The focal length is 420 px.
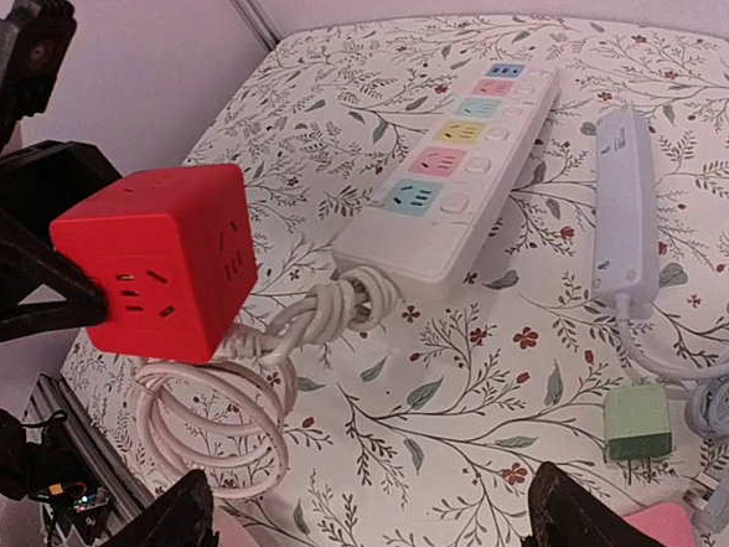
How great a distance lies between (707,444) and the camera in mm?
195

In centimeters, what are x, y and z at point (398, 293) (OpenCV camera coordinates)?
(2.1, 1.2, 25.6)

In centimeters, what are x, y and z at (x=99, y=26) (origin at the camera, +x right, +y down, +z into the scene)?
(-39.8, -37.1, 47.5)

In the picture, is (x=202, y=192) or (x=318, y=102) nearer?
(x=202, y=192)

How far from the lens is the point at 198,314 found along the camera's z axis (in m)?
0.13

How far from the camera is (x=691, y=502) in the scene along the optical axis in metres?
0.18

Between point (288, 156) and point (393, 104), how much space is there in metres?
0.14

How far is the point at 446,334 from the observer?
0.31 meters

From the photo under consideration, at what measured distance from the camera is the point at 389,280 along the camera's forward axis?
0.25m

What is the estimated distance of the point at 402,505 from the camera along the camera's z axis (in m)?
0.26

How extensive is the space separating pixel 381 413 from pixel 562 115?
0.32 meters

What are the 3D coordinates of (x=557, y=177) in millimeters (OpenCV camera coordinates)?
(167, -83, 336)

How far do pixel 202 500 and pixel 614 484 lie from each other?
0.812ft

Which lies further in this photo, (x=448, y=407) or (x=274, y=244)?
(x=274, y=244)

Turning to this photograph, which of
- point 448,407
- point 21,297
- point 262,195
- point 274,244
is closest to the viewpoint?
point 21,297

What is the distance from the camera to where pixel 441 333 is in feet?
1.03

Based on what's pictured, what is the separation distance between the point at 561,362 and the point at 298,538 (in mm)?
234

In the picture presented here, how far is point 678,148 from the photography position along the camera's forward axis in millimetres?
297

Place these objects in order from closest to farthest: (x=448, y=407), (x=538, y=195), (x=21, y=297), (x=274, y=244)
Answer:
1. (x=21, y=297)
2. (x=448, y=407)
3. (x=538, y=195)
4. (x=274, y=244)

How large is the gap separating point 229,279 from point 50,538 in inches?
21.02

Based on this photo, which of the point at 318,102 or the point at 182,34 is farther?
the point at 182,34

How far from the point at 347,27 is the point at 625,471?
699 millimetres

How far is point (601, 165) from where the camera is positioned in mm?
294
